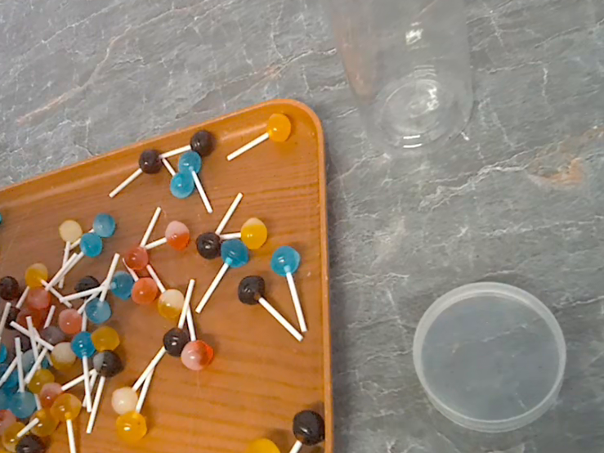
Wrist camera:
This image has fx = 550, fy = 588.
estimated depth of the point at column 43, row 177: 37.9 cm.
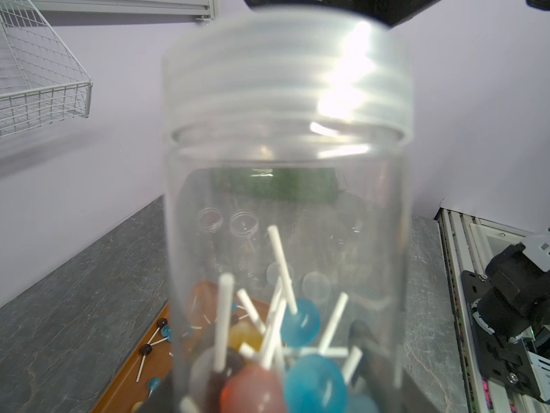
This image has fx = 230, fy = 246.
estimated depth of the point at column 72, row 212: 48.1 cm.
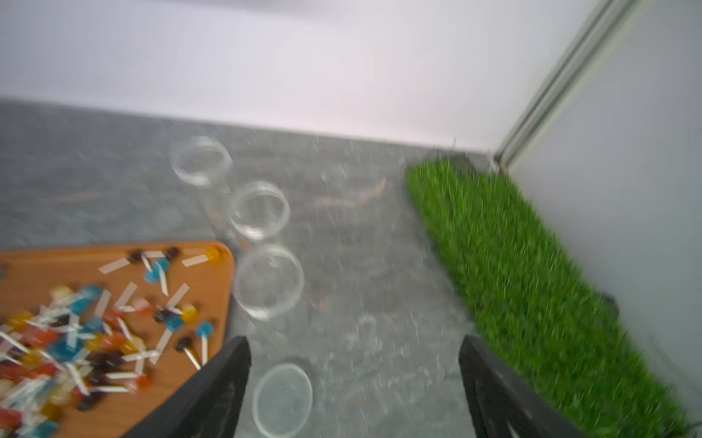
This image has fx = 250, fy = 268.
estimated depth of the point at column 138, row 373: 23.6 cm.
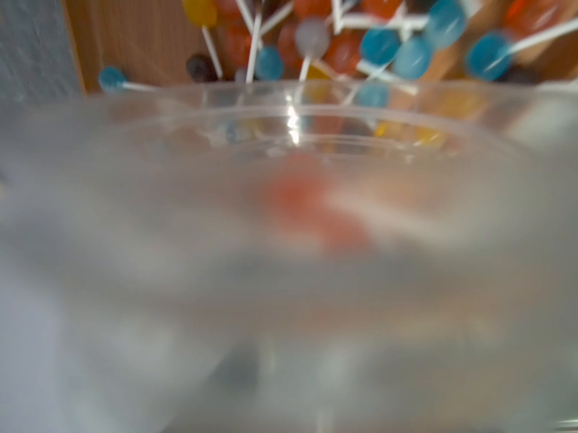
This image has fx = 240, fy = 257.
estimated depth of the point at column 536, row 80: 8.7 cm.
